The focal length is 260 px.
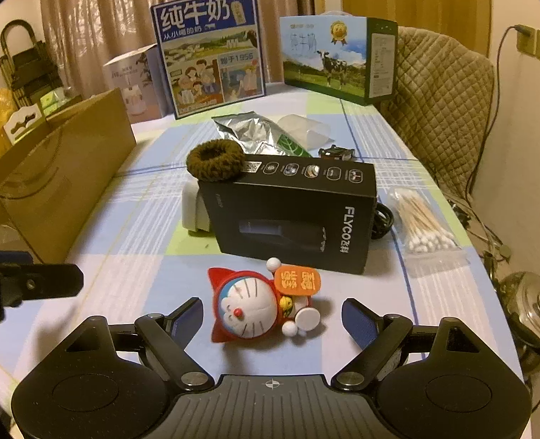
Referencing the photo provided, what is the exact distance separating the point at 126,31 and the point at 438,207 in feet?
6.104

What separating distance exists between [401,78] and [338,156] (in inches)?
19.64

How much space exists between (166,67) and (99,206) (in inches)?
13.03

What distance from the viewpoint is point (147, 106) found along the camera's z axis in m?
0.555

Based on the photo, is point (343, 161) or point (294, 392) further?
point (343, 161)

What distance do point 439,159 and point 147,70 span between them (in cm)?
86.0

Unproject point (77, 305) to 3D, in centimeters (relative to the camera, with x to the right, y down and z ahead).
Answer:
(-19.3, 8.2, 20.4)

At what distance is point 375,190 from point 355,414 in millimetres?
145

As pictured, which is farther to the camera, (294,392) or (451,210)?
(451,210)

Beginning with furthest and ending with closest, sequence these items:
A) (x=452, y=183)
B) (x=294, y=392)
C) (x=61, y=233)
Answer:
(x=452, y=183)
(x=61, y=233)
(x=294, y=392)

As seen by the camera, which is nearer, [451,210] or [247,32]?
[451,210]

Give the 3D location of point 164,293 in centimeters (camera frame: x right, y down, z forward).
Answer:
(-9.2, 6.3, 21.2)

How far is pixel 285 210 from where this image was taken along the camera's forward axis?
0.610 feet

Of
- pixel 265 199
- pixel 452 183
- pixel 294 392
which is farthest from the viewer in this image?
pixel 452 183

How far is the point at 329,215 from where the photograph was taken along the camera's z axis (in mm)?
177

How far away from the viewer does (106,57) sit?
1.288m

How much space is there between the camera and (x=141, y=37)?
1.239m

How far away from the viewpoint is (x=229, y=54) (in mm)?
502

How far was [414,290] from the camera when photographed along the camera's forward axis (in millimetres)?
189

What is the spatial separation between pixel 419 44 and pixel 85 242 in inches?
33.83

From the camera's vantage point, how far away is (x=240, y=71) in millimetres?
539

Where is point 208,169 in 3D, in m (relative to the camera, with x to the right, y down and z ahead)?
(-0.042, -0.034, 0.176)

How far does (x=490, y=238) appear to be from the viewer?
1.976 feet
